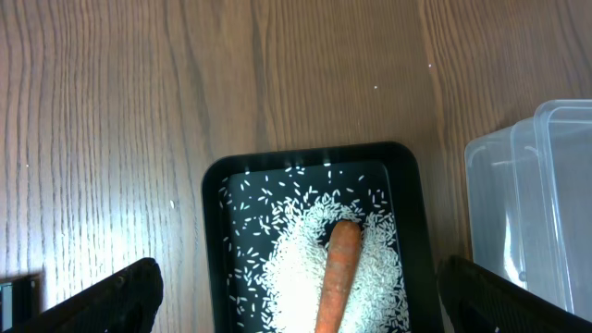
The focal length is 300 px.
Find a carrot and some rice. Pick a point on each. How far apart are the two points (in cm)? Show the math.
Carrot: at (339, 272), depth ≈ 25.7 cm
Rice: at (296, 277), depth ≈ 27.4 cm
Gap across the image ≈ 3.9 cm
Depth gap = 27.4 - 25.7 = 1.7 cm
Straight-line distance = sqrt(gap across the image^2 + depth gap^2) = sqrt(3.9^2 + 1.7^2) = 4.3 cm
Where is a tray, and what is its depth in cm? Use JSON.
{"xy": [215, 241], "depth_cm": 25.3}
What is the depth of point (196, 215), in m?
0.269
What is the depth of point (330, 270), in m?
0.259
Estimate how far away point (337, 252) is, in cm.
25.9
